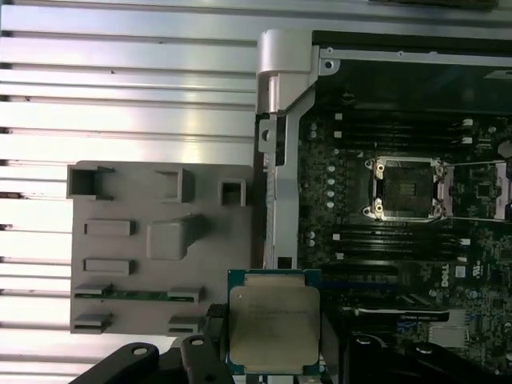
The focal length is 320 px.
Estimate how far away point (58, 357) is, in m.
0.39
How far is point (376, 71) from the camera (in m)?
0.25
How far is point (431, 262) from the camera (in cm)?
37.2
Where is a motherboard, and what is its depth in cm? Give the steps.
Pixel: (404, 192)
Edge pixels: (405, 113), (405, 343)
Size in pixels = 343 - 113 = 230 px
Real size ~ 27.3 cm
Depth = focal length * real size / size in pixels = 320 * 27.3 / 230 = 38.0 cm
